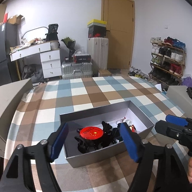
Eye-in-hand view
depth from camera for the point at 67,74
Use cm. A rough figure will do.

roughly 128 cm

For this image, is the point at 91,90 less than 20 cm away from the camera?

no

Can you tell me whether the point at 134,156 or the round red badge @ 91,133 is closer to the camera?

the point at 134,156

